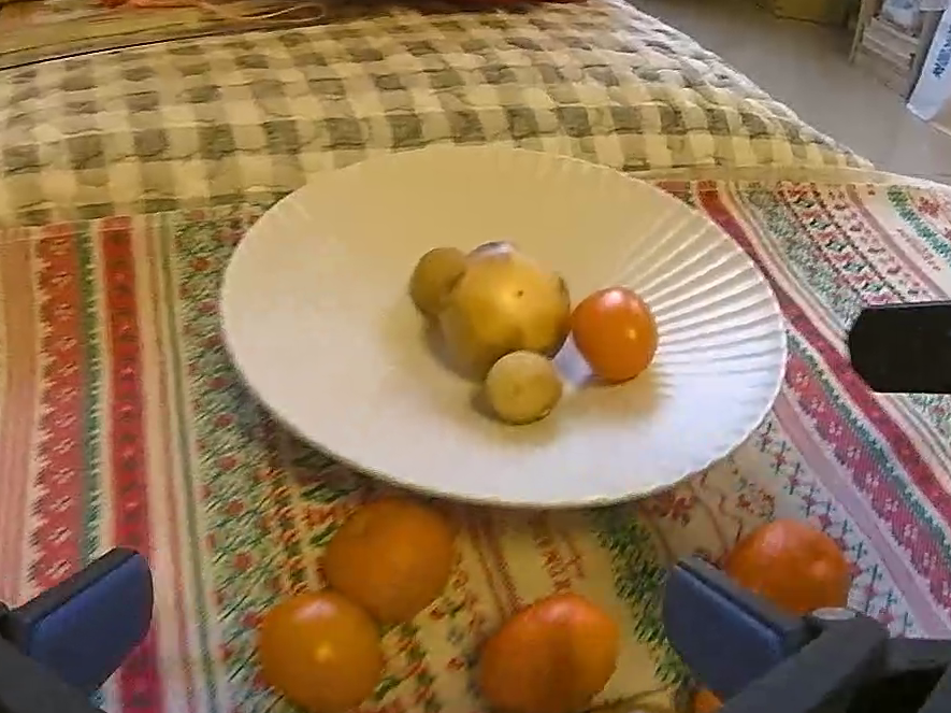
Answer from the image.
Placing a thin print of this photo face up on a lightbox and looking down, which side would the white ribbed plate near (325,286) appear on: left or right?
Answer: left
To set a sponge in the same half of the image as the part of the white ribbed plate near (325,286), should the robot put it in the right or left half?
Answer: left
